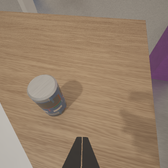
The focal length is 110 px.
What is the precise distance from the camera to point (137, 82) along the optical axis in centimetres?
37.0

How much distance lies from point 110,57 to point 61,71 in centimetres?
19.6

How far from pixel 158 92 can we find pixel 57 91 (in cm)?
114.4

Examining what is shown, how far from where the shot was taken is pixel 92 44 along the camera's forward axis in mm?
483

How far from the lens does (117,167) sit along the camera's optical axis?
0.820 ft

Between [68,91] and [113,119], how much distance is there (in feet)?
0.53

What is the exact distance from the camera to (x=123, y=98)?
34.0 centimetres

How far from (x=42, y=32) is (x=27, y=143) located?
497 millimetres

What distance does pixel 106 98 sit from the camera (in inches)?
13.45

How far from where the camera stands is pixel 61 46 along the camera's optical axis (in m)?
0.48

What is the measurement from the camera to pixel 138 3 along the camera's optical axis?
6.746 feet

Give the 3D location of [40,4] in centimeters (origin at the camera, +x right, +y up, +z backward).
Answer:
(-90.6, 164.4, -224.2)

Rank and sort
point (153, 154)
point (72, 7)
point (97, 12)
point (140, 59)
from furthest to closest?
point (72, 7)
point (97, 12)
point (140, 59)
point (153, 154)

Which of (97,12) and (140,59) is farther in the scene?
(97,12)

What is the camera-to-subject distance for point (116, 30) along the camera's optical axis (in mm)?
529

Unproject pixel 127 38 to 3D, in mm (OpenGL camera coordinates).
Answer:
(190, 201, -492)

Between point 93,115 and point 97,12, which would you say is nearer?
point 93,115
